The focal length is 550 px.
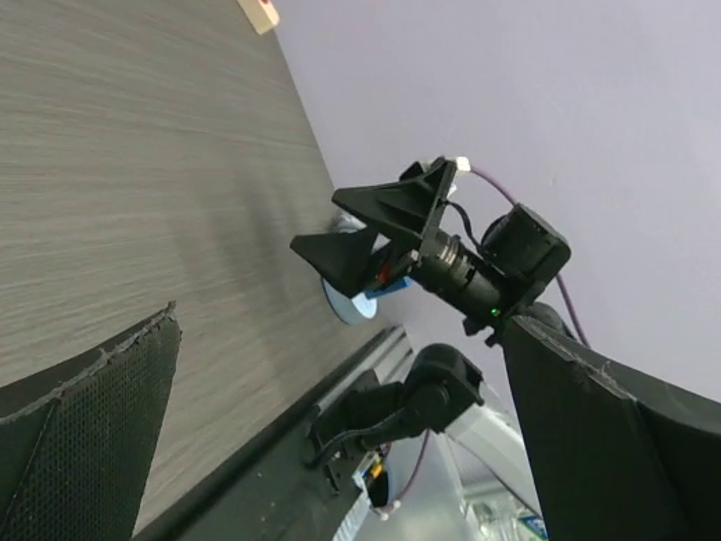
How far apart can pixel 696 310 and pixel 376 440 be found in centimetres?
51.6

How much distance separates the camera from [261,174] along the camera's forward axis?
0.64 metres

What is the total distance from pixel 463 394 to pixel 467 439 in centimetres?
5.1

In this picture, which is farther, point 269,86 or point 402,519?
point 269,86

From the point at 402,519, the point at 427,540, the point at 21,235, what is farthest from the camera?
the point at 427,540

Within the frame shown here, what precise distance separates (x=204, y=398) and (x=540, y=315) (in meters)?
0.31

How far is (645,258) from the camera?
2.570 ft

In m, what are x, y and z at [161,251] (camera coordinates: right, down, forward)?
(-0.157, -0.015, 0.428)

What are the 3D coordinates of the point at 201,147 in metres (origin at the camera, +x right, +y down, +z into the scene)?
(-0.157, -0.122, 0.534)

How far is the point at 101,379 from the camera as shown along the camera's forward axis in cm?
10.2

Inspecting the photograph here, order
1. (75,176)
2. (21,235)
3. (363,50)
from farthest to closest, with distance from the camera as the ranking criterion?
(363,50), (75,176), (21,235)

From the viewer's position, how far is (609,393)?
91 mm

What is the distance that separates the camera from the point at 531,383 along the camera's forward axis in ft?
0.42

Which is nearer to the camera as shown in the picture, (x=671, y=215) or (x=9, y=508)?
(x=9, y=508)

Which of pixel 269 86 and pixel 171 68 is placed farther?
pixel 269 86

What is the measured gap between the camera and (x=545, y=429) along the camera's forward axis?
0.12m

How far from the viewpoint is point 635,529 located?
0.08m

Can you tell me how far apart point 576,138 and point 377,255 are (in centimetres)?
42.5

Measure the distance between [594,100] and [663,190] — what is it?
0.16 m

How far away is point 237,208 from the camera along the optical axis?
0.56m

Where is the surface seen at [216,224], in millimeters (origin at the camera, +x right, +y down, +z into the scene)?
(-136, -44, 514)

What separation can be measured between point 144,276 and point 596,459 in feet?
1.21

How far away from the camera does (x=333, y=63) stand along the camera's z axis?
2.844 feet
